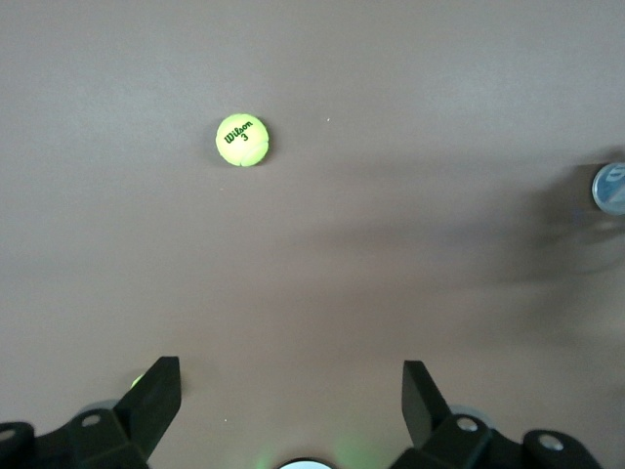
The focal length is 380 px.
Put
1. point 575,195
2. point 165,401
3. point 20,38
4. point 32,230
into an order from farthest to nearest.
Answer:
point 575,195 > point 32,230 > point 20,38 > point 165,401

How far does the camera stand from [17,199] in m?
0.529

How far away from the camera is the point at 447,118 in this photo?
0.549 metres

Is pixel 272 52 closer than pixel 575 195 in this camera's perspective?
Yes

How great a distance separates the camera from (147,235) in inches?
21.94

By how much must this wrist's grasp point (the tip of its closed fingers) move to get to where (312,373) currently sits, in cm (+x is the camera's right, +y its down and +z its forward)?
(0.6, 16.7, 47.7)

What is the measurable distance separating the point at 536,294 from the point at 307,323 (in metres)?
0.392

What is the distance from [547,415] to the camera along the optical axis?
707 millimetres

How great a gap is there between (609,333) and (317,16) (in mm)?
722

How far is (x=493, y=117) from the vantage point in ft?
1.818

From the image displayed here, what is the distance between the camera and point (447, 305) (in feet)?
2.062

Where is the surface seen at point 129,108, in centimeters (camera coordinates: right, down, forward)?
(-25.3, -17.6, 51.0)

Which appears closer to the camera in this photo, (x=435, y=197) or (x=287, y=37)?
(x=287, y=37)

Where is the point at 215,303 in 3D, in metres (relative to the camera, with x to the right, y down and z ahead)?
(-0.157, 0.101, 0.593)

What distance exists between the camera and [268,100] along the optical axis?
1.714 feet

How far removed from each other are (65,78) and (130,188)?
6.27 inches

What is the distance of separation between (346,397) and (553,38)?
25.23 inches

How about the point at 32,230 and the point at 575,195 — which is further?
the point at 575,195

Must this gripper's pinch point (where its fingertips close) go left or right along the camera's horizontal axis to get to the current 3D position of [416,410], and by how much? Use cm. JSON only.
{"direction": "right", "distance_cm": 4.5}

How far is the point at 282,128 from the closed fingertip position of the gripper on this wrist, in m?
0.430

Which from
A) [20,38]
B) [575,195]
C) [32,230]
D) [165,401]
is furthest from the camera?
[575,195]

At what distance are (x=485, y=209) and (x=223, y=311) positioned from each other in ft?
1.453

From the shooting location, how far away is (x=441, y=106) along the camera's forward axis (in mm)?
544

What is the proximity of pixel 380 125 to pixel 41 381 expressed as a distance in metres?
0.666

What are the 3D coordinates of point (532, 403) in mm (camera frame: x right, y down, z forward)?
(403, 305, 697)

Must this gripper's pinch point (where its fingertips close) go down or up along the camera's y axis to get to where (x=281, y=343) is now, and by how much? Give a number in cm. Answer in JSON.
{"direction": "down", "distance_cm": 11.0}

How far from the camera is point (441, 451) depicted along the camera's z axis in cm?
9.3
